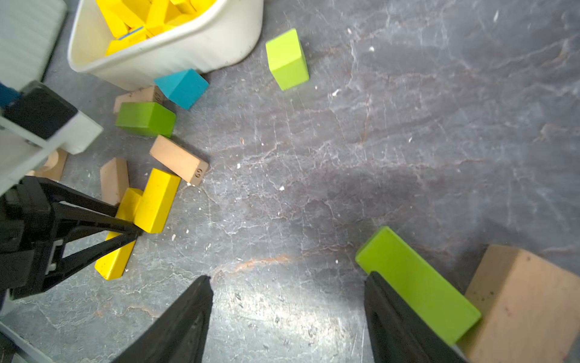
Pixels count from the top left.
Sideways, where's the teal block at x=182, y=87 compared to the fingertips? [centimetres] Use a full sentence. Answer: The left/right displacement of the teal block at x=182, y=87 relative to the tool tip is 12cm to the left.
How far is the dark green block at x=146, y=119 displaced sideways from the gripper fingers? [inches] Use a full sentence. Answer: Taken left-right from the claw, the dark green block at x=146, y=119 is located 6in to the left.
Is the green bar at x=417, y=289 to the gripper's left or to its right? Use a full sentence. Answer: Relative to my fingers, the green bar at x=417, y=289 is on my right.
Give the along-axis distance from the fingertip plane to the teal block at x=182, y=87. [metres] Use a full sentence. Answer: The forward distance from the fingertips along the gripper's pointing direction to the teal block at x=182, y=87 is 0.18m.
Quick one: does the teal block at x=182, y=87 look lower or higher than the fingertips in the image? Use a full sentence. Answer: The teal block at x=182, y=87 is higher in the image.
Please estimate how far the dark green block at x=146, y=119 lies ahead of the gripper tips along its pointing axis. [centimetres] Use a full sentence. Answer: The gripper's remaining advance to be level with the dark green block at x=146, y=119 is 16cm.
